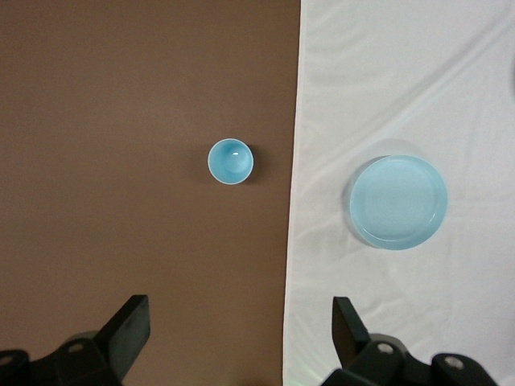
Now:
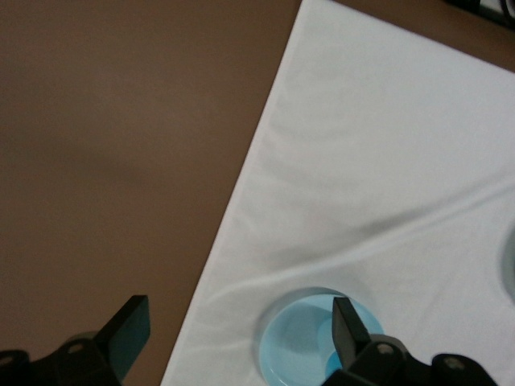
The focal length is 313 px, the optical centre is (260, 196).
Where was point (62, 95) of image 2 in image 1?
[160, 80]
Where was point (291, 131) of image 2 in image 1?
[323, 49]
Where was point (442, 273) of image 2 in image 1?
[470, 115]
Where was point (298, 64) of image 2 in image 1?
[312, 0]
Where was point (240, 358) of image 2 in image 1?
[338, 229]
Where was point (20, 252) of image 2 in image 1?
[164, 199]
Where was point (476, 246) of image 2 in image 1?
[491, 86]
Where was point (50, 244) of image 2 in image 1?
[181, 186]
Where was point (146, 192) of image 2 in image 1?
[235, 128]
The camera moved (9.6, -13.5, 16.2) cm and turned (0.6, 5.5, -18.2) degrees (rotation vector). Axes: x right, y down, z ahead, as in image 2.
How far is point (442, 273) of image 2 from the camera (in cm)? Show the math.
Match in image 1: (470, 115)
Lens distortion: small
Without the rotation = (470, 115) rotated by (-0.6, -5.5, 18.2) degrees = (442, 184)
Shift in y = 184 - 273 = -89 px
Pixels from centre = 184 - 196 = -12 px
Depth = (focal length × move down - pixels from centre × move ahead) / shift = (313 × (-13.5) - (-12) × 16.2) / (-89) = (-4225.5 - (-194.4)) / (-89) = -4031.1 / (-89) = 45.3 cm
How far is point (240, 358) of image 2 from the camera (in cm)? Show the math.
Match in image 1: (338, 229)
Lens distortion: small
Without the rotation = (338, 229) rotated by (-0.6, -5.5, 18.2) degrees = (293, 249)
Shift in y = 249 - 358 = -109 px
Pixels from centre = 249 - 196 = 53 px
Depth = (focal length × move down - pixels from centre × move ahead) / shift = (313 × (-13.5) - 53 × 16.2) / (-109) = (-4225.5 - 858.6) / (-109) = -5084.1 / (-109) = 46.6 cm
